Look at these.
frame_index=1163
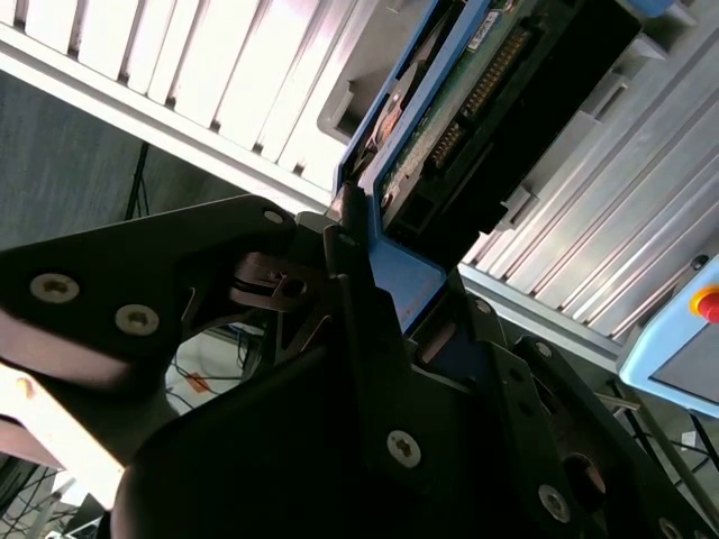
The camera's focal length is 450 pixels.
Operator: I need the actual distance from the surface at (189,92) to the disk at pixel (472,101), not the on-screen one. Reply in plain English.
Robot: Looks like 322 mm.
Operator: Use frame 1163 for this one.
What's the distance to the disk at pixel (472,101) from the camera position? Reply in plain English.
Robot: 113 mm, roughly.
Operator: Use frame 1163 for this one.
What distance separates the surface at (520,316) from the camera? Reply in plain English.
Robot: It's roughly 489 mm from the lens.
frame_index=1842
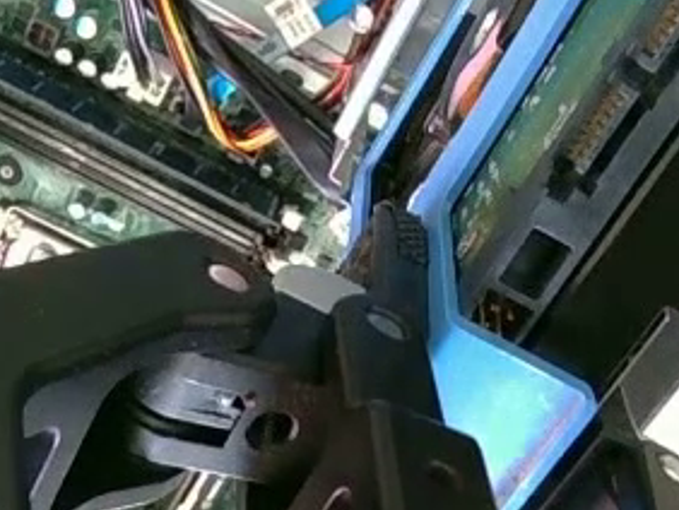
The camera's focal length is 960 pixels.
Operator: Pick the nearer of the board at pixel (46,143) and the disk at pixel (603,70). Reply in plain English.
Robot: Pretty sure it's the disk.
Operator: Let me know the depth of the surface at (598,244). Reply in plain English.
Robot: Approximately 138 mm.
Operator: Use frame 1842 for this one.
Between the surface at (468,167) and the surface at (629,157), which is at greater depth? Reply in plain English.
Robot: I'd go with the surface at (468,167).
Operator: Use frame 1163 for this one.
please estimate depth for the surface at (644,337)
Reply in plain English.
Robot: The camera is 458 mm from the surface at (644,337).
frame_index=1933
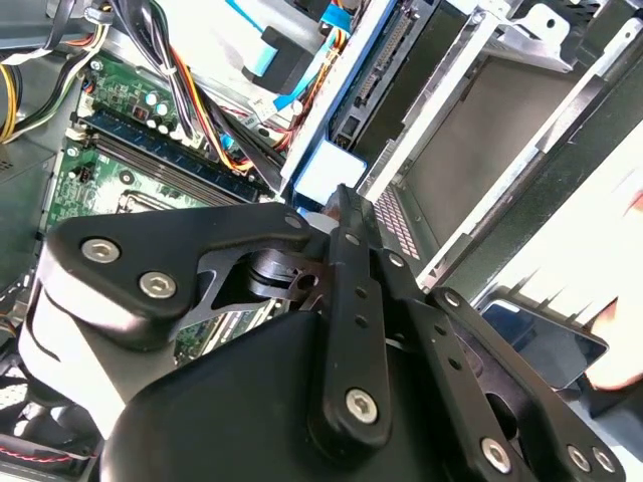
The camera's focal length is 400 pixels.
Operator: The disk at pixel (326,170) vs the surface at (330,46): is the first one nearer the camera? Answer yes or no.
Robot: yes
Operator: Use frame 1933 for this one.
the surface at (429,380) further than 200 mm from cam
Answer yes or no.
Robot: no
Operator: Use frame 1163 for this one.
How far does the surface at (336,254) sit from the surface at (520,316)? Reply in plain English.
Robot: About 429 mm, straight-line.
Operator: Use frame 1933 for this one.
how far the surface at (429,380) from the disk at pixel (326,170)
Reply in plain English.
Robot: Around 112 mm.
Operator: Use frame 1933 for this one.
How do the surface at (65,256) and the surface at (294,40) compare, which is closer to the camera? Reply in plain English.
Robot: The surface at (65,256) sits closer.
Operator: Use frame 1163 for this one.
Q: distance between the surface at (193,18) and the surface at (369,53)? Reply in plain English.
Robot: About 137 mm apart.
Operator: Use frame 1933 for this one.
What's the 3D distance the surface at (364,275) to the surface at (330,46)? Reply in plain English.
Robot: It's about 162 mm.
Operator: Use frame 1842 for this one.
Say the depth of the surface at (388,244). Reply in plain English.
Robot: Looks like 150 mm.
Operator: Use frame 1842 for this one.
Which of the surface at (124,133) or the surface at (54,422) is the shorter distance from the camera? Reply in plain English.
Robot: Pretty sure it's the surface at (54,422).
